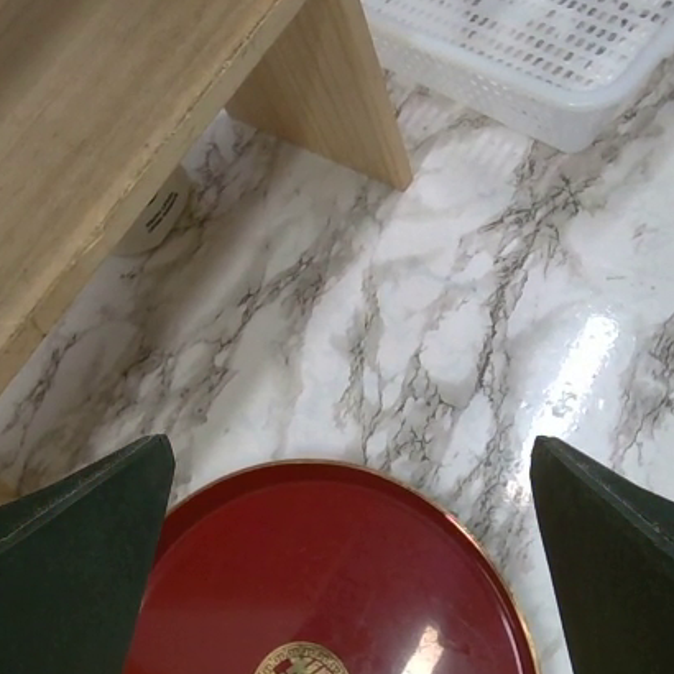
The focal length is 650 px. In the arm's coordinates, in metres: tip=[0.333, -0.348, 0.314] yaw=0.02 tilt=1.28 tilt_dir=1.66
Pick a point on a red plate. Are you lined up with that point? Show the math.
Red plate: at (326, 618)
Spot straight below the gripper: (469, 572)
Gap right in the image ≈ -0.095 m
Gap up in the image ≈ -0.027 m
Image right, in the arm's axes = (cos(yaw), sin(yaw)) = (cos(0.02), sin(0.02)) = (1.000, 0.020)
Image up, in the arm's axes = (-sin(yaw), cos(yaw)) = (-0.020, 1.000)
Move = gap right × image right + gap up × image up = -0.095 × (1.000, 0.020) + (-0.027) × (-0.020, 1.000) = (-0.094, -0.029) m
Goal = tip + move = (0.333, -0.348) + (-0.094, -0.029) = (0.239, -0.377) m
Distance to move = √((-0.094)² + (-0.029)²) = 0.098 m
Lined up (within 0.02 m)? 0.098 ≥ 0.02, so no
